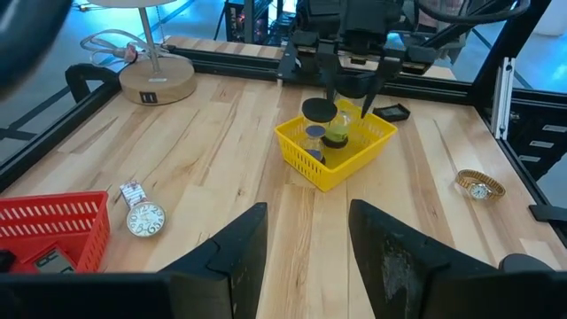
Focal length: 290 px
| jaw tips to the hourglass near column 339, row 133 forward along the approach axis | 33 centimeters |
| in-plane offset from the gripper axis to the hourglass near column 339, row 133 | right 7 centimeters, down 5 centimeters |
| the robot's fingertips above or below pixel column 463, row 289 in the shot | above |
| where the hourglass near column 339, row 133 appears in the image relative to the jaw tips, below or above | above |
